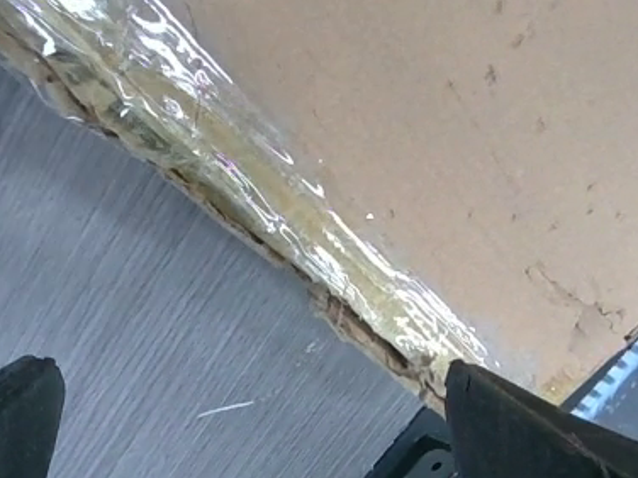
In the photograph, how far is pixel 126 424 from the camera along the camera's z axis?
0.804ft

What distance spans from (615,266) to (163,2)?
175 mm

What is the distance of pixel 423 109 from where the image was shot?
0.166m

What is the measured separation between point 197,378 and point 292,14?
6.11 inches

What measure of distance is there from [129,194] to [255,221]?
0.213ft

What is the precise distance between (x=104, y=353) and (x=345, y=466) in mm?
146

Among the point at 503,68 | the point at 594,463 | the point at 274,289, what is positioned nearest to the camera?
the point at 594,463

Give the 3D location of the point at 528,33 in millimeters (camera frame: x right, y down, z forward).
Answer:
(50, -50, 170)

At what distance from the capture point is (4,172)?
184 mm

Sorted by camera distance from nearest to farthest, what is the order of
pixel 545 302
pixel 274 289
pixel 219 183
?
pixel 219 183 < pixel 545 302 < pixel 274 289

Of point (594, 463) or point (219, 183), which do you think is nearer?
point (594, 463)

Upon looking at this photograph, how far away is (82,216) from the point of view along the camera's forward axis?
0.200 meters

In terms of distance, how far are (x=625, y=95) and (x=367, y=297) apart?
91mm

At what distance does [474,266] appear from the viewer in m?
0.201

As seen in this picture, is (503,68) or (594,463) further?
(503,68)

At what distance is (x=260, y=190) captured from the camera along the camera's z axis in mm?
154

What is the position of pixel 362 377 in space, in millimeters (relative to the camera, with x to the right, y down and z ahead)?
(19, 61, 293)

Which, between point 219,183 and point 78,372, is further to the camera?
point 78,372

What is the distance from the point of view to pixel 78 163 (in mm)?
193

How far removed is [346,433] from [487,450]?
0.625 feet

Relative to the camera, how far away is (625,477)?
0.082 metres

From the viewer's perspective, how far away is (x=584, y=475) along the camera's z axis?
0.087 m

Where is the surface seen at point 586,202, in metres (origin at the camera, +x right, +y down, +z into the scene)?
(0.081, -0.011, 0.210)
